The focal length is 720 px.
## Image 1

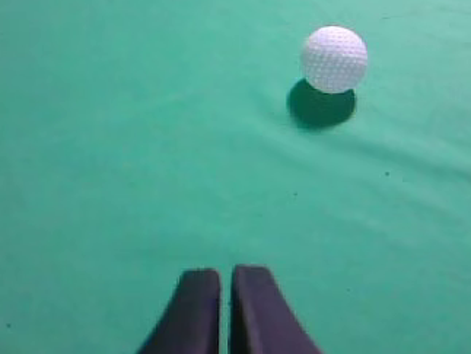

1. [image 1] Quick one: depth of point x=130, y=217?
14.6 inches
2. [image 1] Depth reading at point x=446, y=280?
13.8 inches
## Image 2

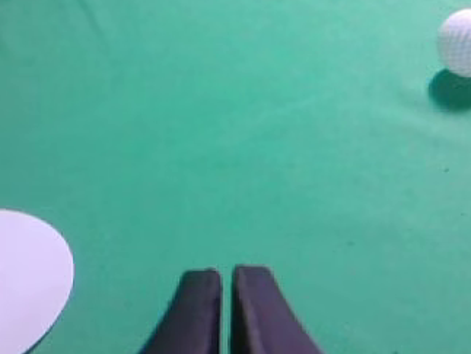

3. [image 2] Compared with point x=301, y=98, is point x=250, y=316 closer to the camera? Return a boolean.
True
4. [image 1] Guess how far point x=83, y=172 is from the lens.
15.4 inches
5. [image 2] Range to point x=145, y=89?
19.2 inches
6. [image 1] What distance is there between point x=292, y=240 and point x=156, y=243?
2.7 inches
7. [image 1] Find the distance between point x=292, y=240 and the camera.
14.3 inches
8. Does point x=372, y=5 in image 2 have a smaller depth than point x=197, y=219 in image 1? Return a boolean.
False
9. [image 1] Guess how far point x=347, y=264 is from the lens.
14.0 inches
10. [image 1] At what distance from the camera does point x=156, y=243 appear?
14.2 inches
